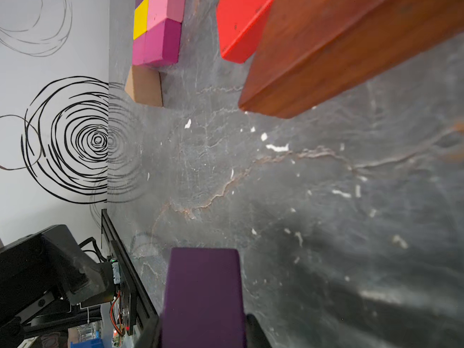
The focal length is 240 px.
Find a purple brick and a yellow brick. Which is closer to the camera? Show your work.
Purple brick: at (203, 342), depth ≈ 7.8 cm
Yellow brick: at (142, 11), depth ≈ 25.4 cm
Depths: 7.8 < 25.4
Closer: purple brick
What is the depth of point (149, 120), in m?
0.280
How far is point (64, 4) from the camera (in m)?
0.571
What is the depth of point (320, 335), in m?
0.090
